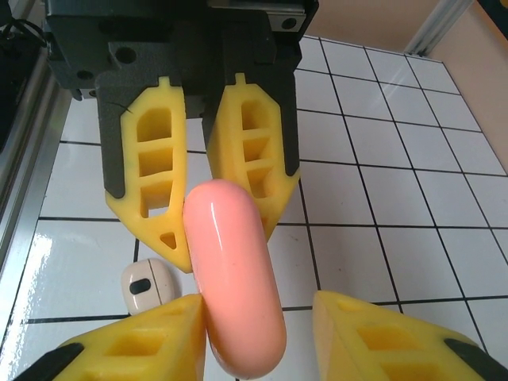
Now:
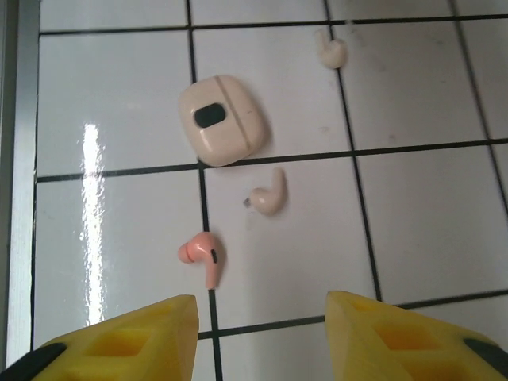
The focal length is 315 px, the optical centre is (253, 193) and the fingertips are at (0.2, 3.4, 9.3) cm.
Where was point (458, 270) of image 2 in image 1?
out of view
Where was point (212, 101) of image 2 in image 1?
[143, 277]
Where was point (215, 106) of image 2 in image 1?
[145, 280]
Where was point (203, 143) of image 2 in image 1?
[133, 303]
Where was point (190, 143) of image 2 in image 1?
[125, 302]
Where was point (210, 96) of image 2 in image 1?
[143, 273]
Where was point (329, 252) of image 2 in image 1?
out of view
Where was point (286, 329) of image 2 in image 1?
out of view
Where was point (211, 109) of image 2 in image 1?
[142, 282]
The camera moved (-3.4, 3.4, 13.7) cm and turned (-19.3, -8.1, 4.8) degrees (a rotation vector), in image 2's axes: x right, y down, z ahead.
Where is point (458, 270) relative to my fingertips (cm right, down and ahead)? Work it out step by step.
Match in image 1: out of view, so can't triangulate
Depth by eye ≈ 19.8 cm
Right of the camera = (x - centre x) × depth / focal length = (458 - 253) × 19.8 / 315 = 12.9 cm
Down from the camera = (y - centre y) × depth / focal length = (270 - 193) × 19.8 / 315 = 4.8 cm
Offset = (right, down, depth) - fingertips = (12.9, 4.8, 19.8) - (0.2, 3.4, 9.3) = (12.7, 1.4, 10.5) cm
If I closed now, would that point be between the fingertips? no
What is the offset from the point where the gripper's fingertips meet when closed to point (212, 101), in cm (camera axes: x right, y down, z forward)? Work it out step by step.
Match in image 1: (143, 277)
Lens distortion: small
Without the rotation = (143, 277) rotated by (19.3, 8.1, -4.8) degrees = (197, 174)
Shift in y = 174 - 101 = 73 px
Pixels from centre = 174 - 193 = -19 px
Depth = (focal length × move down - pixels from centre × move ahead) / shift = (315 × 3.4 - (-19) × 13.7) / 73 = (1071 - (-260.3)) / 73 = 1331.3 / 73 = 18.2 cm
Right of the camera = (x - centre x) × depth / focal length = (212 - 253) × 18.2 / 315 = -2.4 cm
Down from the camera = (y - centre y) × depth / focal length = (101 - 193) × 18.2 / 315 = -5.3 cm
Offset = (right, down, depth) - fingertips = (-2.4, -5.3, 18.2) - (0.2, 3.4, 9.3) = (-2.6, -8.7, 8.9) cm
If I closed now, would that point be between the fingertips? no
